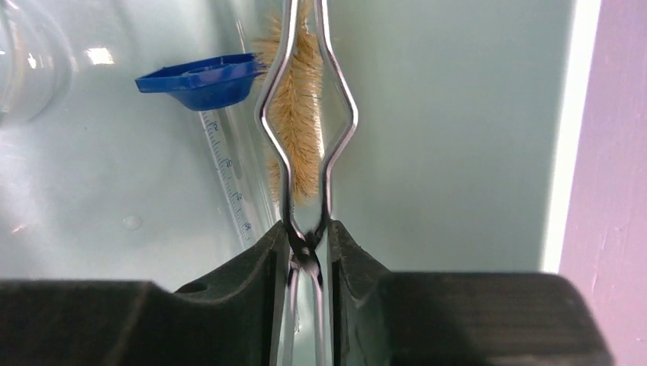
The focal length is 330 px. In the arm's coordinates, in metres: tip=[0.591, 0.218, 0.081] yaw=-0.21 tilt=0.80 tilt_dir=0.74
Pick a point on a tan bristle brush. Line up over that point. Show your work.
Tan bristle brush: pixel (293, 113)
Where the gripper would land: (264, 198)
Error right in the image: about 0.002 m
Error up in the image: about 0.049 m
Image right, in the arm's axes = (cos(yaw), sin(yaw)) = (cos(-0.21), sin(-0.21)) = (0.978, -0.208)
Image up, in the arm's axes = (-sin(yaw), cos(yaw)) = (0.208, 0.978)
Move = error right * image right + error up * image up = 0.002 * (0.978, -0.208) + 0.049 * (0.208, 0.978) = (0.012, 0.048) m
New position = tip + move = (0.591, 0.218) + (0.012, 0.048) = (0.603, 0.266) m
Distance to move = sqrt(0.012^2 + 0.048^2) = 0.049 m
Lined up already (within 0.02 m)? 0.049 >= 0.02, so no
